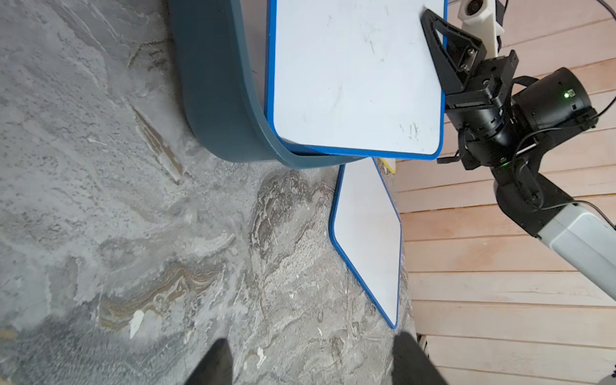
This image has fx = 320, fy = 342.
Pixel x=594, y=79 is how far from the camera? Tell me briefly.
Maybe 0.611 metres.
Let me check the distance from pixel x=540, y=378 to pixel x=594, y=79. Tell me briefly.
Approximately 0.589 metres.
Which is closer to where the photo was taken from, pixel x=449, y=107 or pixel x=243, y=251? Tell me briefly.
Looks like pixel x=243, y=251.
